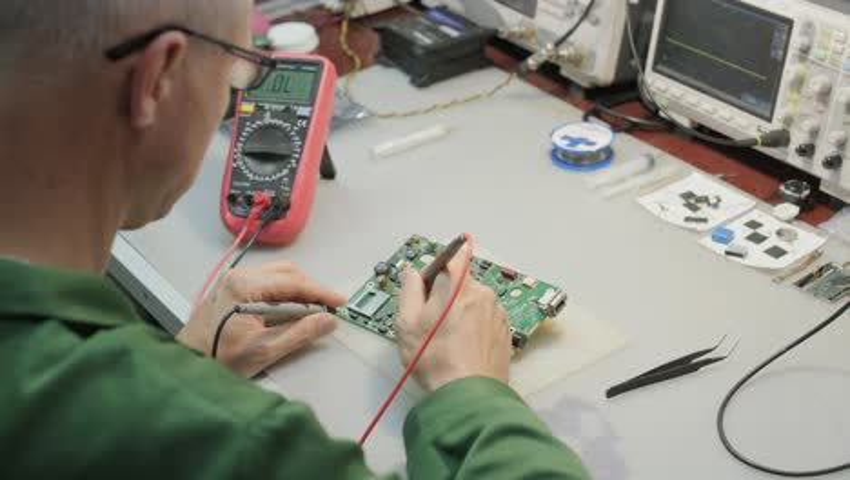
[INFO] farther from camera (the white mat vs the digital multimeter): The digital multimeter.
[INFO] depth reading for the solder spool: 1.6 metres.
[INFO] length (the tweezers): 0.1 metres.
